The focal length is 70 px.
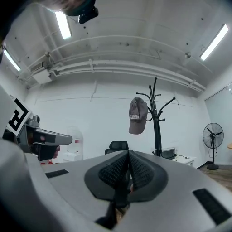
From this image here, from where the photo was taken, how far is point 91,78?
2023mm

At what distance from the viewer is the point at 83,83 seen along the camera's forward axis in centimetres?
195.0

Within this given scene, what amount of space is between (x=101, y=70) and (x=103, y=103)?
86.3 centimetres

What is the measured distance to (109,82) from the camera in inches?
76.31

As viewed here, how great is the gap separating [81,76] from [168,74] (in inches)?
107.87

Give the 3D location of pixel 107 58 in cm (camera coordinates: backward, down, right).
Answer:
(-177.4, -175.2, -30.6)

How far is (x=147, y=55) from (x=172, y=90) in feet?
4.781

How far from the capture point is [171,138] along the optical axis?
1.330 meters

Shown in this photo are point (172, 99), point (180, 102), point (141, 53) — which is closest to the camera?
point (172, 99)

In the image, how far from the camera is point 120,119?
154.5 centimetres

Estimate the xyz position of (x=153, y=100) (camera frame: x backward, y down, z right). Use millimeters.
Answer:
(-600, -157, 368)

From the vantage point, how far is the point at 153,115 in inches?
22.41

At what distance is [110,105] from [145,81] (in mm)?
1388

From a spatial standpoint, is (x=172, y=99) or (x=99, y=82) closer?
(x=172, y=99)

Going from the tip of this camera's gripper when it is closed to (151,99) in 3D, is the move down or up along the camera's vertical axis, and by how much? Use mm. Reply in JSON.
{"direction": "up", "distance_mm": 226}

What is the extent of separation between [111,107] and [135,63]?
121.5 centimetres

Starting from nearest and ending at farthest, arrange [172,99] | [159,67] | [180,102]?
[172,99], [159,67], [180,102]

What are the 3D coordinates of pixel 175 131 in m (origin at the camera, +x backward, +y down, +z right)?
(-1.374, 0.409, 1.534)

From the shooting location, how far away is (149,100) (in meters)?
1.686

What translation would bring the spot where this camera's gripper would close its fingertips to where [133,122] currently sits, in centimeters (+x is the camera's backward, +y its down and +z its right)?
(-36.4, -1.0, 11.4)

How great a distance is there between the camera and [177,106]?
161.1 cm

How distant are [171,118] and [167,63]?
1.785m

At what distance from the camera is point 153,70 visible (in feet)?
4.695

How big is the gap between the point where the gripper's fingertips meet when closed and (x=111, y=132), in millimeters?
1394

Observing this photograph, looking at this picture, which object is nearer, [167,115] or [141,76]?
[167,115]

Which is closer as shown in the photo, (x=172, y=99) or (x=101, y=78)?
(x=172, y=99)

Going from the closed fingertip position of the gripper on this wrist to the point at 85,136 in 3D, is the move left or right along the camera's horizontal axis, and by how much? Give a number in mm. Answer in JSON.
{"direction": "left", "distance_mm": 708}
